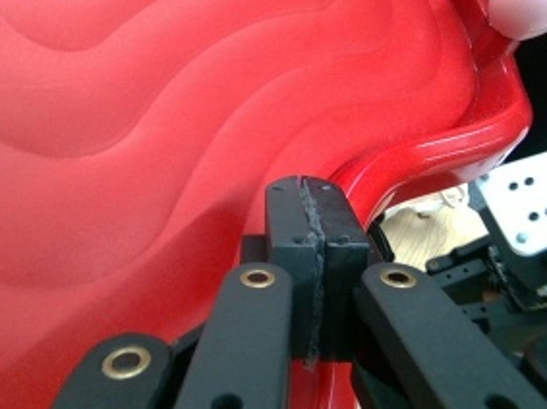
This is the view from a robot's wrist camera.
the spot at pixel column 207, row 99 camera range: 119 mm
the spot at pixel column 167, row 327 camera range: 103 mm
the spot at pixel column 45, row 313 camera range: 87 mm
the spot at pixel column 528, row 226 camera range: 199 mm
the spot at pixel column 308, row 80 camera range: 142 mm
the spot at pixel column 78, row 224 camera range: 93 mm
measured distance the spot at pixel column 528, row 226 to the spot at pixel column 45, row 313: 202 mm
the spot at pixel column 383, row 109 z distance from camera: 159 mm
